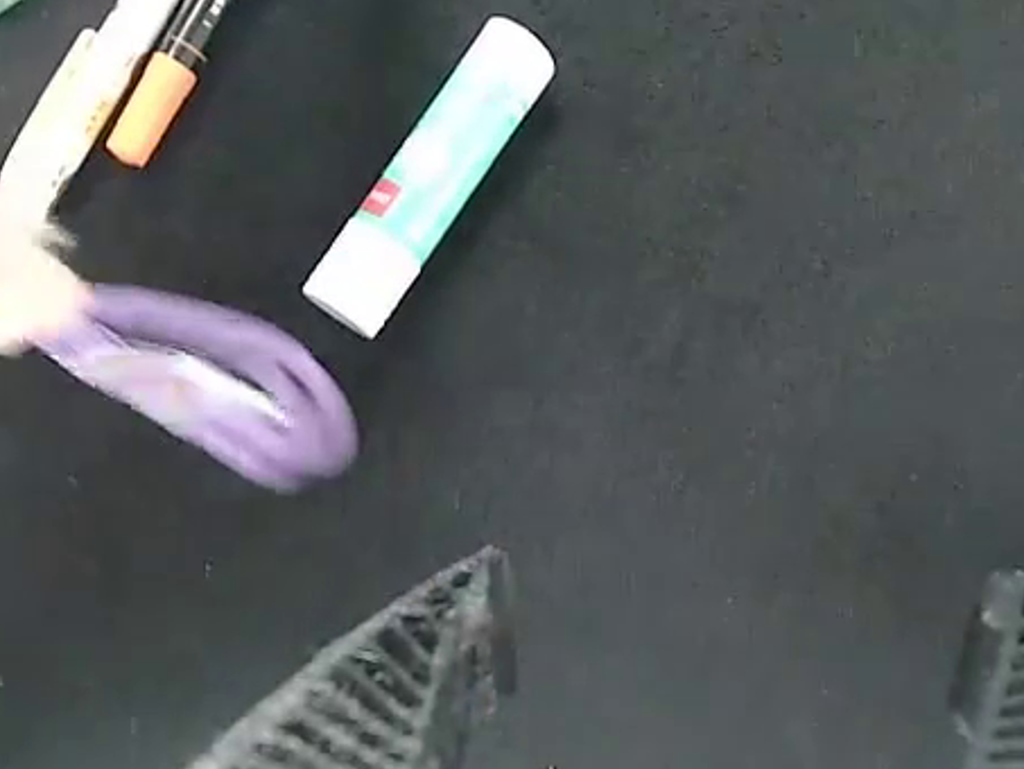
Query: The glue stick at pixel (x=426, y=175) — real length? I need it in mm. Just the number.
Result: 84
Query: Depth to the glue stick at pixel (x=426, y=175), please. I need it in mm. Just the number.
Result: 233
Query: Tell me if the glue stick at pixel (x=426, y=175) would slide into a 30 mm opening without touching the sides.
Result: Yes
